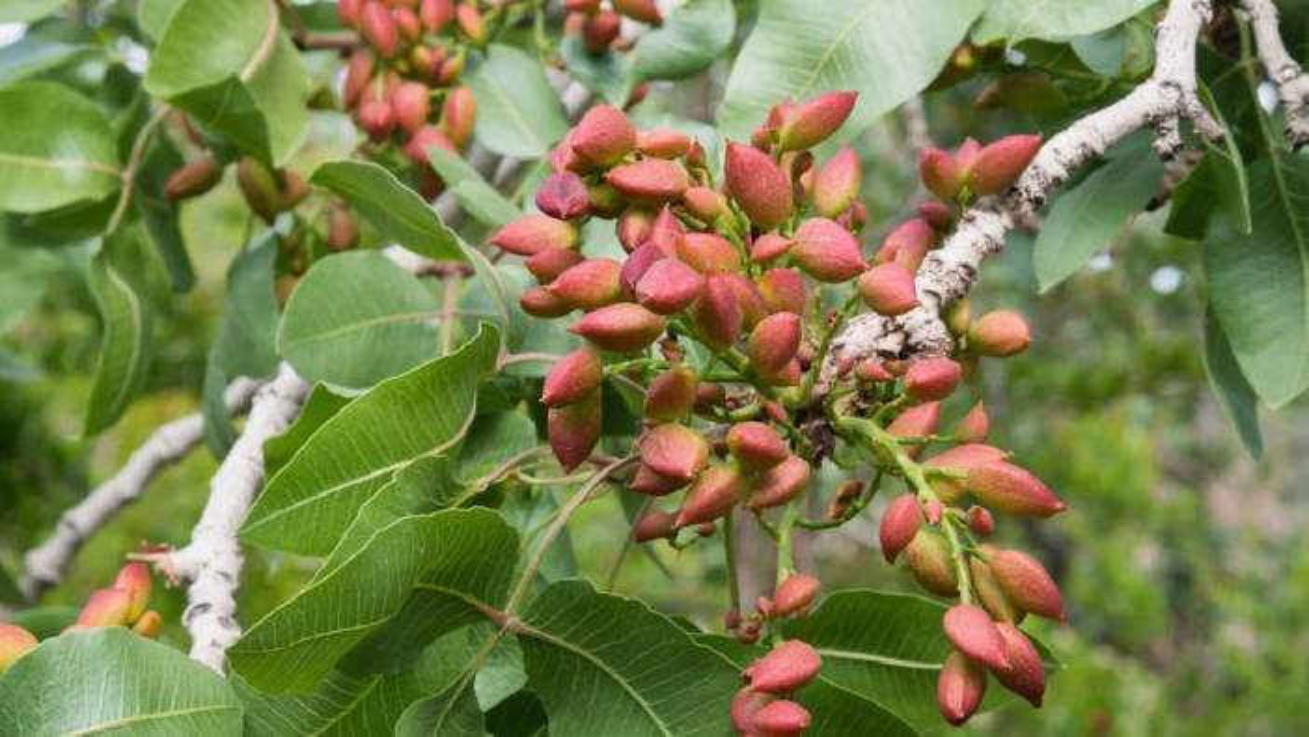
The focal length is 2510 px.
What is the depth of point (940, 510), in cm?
48.6
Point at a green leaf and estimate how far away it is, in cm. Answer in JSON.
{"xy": [392, 584], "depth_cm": 47.1}
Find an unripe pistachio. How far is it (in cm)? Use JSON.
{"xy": [1013, 489], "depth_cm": 49.0}
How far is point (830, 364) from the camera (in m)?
0.52
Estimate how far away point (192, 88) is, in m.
0.65
